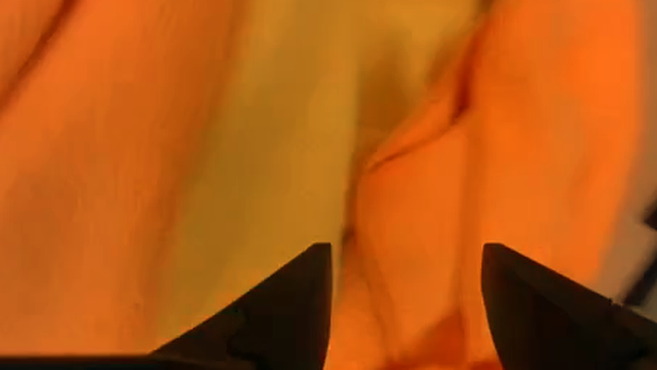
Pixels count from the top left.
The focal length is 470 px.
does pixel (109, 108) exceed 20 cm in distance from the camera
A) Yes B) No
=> B
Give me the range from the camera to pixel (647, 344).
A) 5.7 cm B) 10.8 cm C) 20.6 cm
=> A
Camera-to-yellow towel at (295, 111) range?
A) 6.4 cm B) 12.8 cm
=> B
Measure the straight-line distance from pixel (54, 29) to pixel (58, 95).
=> 1.6 cm
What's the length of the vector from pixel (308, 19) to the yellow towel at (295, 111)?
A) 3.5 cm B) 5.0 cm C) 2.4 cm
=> C
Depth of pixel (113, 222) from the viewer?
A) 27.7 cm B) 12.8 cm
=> B
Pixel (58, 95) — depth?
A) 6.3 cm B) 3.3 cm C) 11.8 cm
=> C
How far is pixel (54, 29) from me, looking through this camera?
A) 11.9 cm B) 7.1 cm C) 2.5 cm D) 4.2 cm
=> A
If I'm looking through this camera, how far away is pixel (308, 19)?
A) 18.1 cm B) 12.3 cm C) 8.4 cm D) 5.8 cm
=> B
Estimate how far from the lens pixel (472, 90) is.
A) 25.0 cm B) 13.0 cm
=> B
